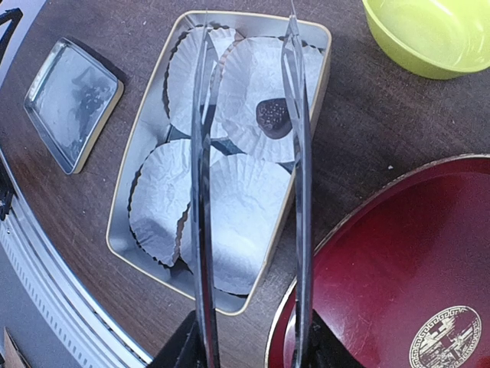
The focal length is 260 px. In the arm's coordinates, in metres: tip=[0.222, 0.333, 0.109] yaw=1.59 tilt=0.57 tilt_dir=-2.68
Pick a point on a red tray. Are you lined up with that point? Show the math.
Red tray: pixel (402, 268)
Where the gripper would land: (287, 266)
Gap right in the picture: about 0.086 m
Gap up in the picture: about -0.004 m
Picture right, in the arm's axes = (cos(yaw), sin(yaw)) = (cos(1.59), sin(1.59)) = (-0.019, 1.000)
Picture up, in the arm's axes = (-sin(yaw), cos(yaw)) = (-1.000, -0.019)
Move = gap right * picture right + gap up * picture up = 0.086 * (-0.019, 1.000) + (-0.004) * (-1.000, -0.019) = (0.002, 0.086) m
Target = tip + move = (0.222, 0.333) + (0.002, 0.086) = (0.224, 0.419) m
Length of the move = sqrt(0.002^2 + 0.086^2) = 0.086 m
Lined up (within 0.02 m)? 0.086 >= 0.02, so no
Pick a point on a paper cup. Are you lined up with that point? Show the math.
Paper cup: pixel (253, 74)
Where the gripper would land: (287, 266)
Gap right in the picture: about -0.020 m
Gap up in the picture: about 0.147 m
Picture right, in the arm's axes = (cos(yaw), sin(yaw)) = (cos(1.59), sin(1.59)) = (-0.019, 1.000)
Picture up, in the arm's axes = (-sin(yaw), cos(yaw)) = (-1.000, -0.019)
Move = gap right * picture right + gap up * picture up = -0.020 * (-0.019, 1.000) + 0.147 * (-1.000, -0.019) = (-0.147, -0.023) m
Target = tip + move = (0.222, 0.333) + (-0.147, -0.023) = (0.075, 0.310) m
Length of the move = sqrt((-0.147)^2 + (-0.023)^2) = 0.149 m
Lined up (within 0.02 m)? 0.149 >= 0.02, so no
